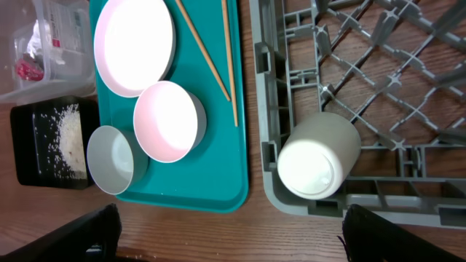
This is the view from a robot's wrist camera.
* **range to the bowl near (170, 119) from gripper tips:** 31.5 cm
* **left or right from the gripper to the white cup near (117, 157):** left
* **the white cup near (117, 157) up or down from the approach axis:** down
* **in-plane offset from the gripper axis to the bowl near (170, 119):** 10.1 cm to the left and 7.5 cm down
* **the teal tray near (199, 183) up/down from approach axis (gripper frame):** 16.7 cm down
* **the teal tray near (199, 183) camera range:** 38.4 cm
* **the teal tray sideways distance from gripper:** 5.2 cm to the left
